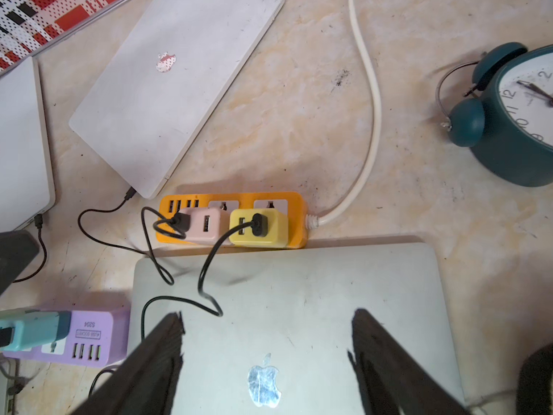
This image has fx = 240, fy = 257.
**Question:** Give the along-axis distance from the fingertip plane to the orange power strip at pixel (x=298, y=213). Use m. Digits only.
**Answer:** 0.130

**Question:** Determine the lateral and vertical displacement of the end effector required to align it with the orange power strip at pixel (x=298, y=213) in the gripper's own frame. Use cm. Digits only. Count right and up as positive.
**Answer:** [3.0, -2.7]

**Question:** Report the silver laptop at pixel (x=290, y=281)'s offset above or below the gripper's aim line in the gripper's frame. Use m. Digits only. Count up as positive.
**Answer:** -0.081

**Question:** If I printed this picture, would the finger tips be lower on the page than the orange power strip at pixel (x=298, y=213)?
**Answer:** yes

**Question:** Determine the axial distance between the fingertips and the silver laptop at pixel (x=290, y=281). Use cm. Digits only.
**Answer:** 10.7

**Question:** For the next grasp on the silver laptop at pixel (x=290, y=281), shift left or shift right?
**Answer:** right

